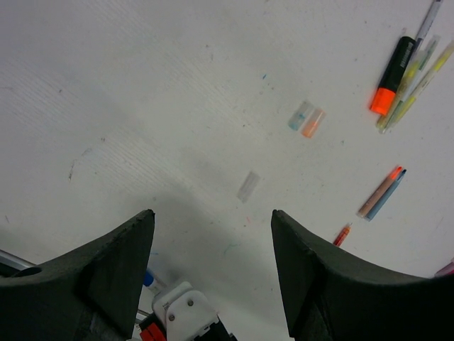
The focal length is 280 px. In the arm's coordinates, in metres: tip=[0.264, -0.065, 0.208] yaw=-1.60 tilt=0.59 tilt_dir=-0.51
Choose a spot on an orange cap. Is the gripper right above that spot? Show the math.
Orange cap: pixel (381, 102)
Where the gripper would land: (172, 141)
Offset right in the picture ≈ 0.293 m
Offset up in the picture ≈ 0.043 m
Picture right, in the arm's axes = (cos(yaw), sin(yaw)) = (cos(-1.60), sin(-1.60)) = (-0.029, -1.000)
Picture up, in the arm's axes = (-sin(yaw), cos(yaw)) = (1.000, -0.029)
Move = offset right · picture right + offset up · picture up = 0.293 · (-0.029, -1.000) + 0.043 · (1.000, -0.029) = (0.035, -0.294) m
Goal = tip + move = (0.264, -0.065) + (0.035, -0.294) = (0.299, -0.359) m
Distance to move = √(0.035² + (-0.294)²) = 0.296 m
Lined up (within 0.02 m)? 0.296 ≥ 0.02, so no
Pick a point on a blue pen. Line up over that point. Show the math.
Blue pen: pixel (386, 195)
Where the gripper would land: (172, 141)
Offset right in the picture ≈ 0.347 m
Offset up in the picture ≈ -0.109 m
Picture right, in the arm's axes = (cos(yaw), sin(yaw)) = (cos(-1.60), sin(-1.60)) = (-0.029, -1.000)
Picture up, in the arm's axes = (-sin(yaw), cos(yaw)) = (1.000, -0.029)
Move = offset right · picture right + offset up · picture up = 0.347 · (-0.029, -1.000) + (-0.109) · (1.000, -0.029) = (-0.119, -0.344) m
Goal = tip + move = (0.264, -0.065) + (-0.119, -0.344) = (0.145, -0.409) m
Distance to move = √((-0.119)² + (-0.344)²) = 0.364 m
Lined up before moving (within 0.02 m)? 0.364 ≥ 0.02, so no
